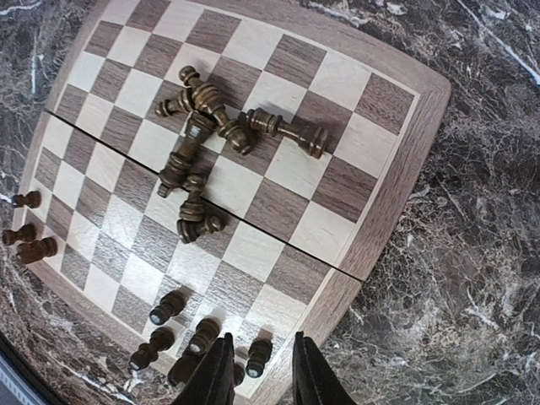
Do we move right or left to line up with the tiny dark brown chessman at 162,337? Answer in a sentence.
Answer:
To line up with the tiny dark brown chessman at 162,337, the gripper must shift left.
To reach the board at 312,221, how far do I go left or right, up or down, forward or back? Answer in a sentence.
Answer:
For the jaws to reach the board at 312,221, they need to travel 2.9 cm to the right, 0.5 cm up and 8.6 cm forward.
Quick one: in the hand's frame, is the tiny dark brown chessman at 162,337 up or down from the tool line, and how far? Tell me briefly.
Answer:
Go 7.6 cm down.
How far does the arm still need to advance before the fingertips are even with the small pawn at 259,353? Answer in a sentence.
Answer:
The forward offset of the small pawn at 259,353 from the gripper's fingertips along the gripper's pointing direction is 4.8 cm.
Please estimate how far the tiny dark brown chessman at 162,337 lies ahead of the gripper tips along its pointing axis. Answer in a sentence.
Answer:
Measured along the approach axis, the fingertips are short of the tiny dark brown chessman at 162,337 by 5.9 cm.
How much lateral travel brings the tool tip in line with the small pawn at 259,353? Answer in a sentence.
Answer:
The lateral move that lines the hand up with the small pawn at 259,353 is 0.2 cm to the left.
